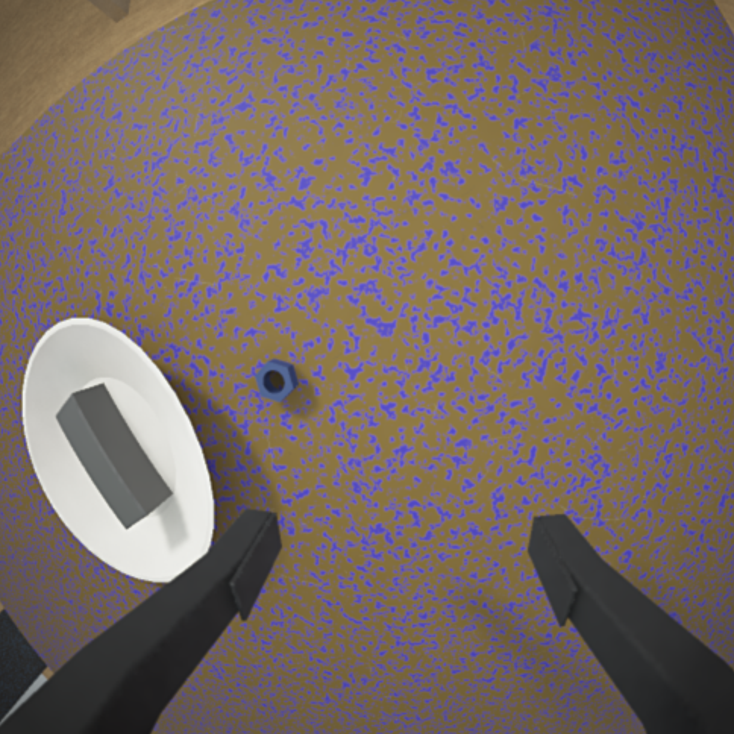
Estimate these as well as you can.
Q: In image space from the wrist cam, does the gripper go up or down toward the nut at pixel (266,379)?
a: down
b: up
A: b
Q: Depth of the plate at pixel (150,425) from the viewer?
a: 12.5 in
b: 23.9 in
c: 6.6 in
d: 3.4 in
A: c
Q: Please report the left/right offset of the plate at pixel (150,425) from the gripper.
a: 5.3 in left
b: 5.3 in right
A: a
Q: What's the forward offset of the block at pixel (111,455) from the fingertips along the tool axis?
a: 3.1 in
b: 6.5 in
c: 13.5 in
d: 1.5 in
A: d
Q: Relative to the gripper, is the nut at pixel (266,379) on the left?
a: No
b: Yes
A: b
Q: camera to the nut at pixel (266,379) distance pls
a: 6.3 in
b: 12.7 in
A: a
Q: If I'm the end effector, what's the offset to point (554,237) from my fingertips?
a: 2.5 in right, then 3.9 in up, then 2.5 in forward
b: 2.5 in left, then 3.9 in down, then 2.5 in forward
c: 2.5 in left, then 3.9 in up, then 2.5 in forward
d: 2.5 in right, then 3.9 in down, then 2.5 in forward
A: a
